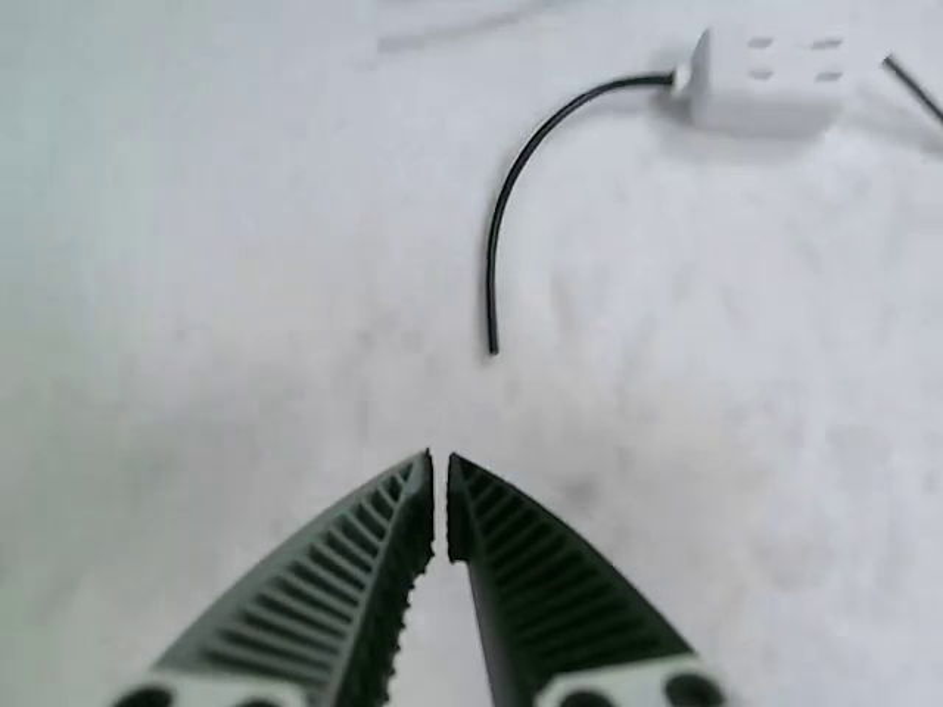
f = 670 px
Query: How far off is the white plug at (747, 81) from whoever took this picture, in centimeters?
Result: The white plug at (747, 81) sits about 19.6 cm away.
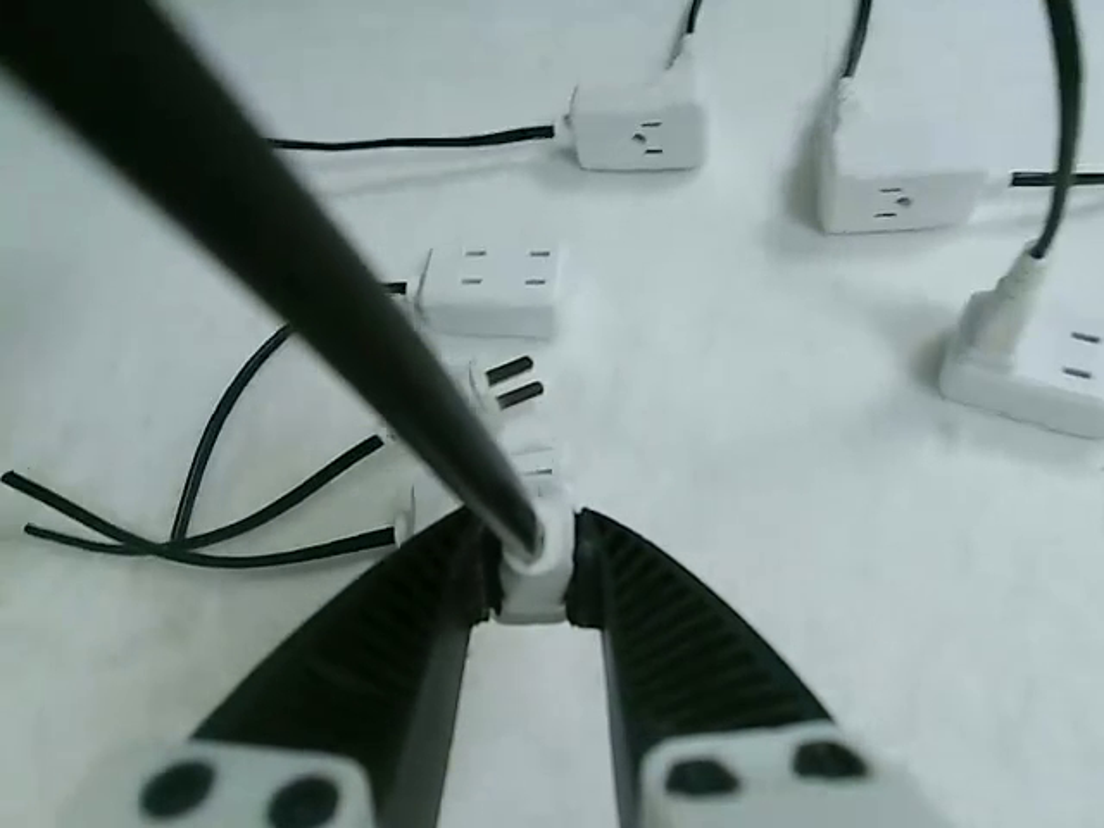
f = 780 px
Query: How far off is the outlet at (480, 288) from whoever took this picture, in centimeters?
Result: The outlet at (480, 288) sits about 25.4 cm away.
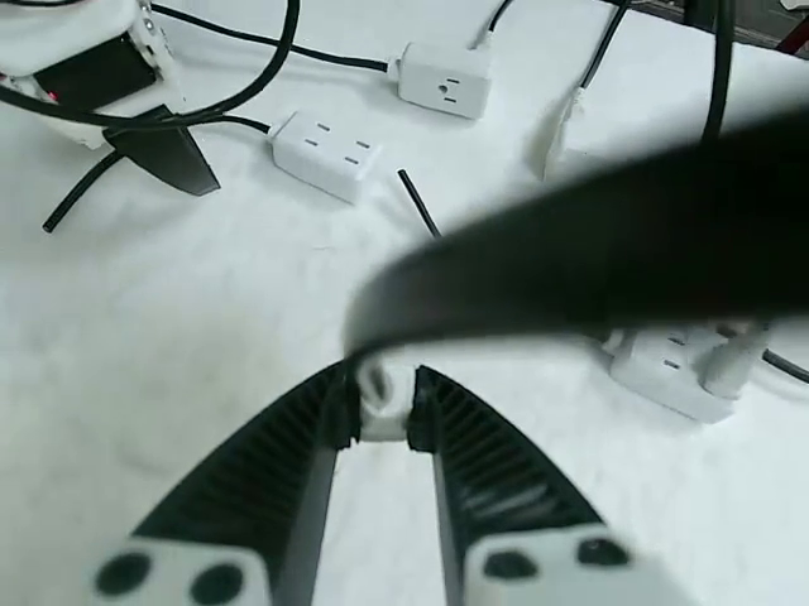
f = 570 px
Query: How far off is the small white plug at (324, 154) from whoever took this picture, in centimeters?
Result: The small white plug at (324, 154) sits about 27.1 cm away.
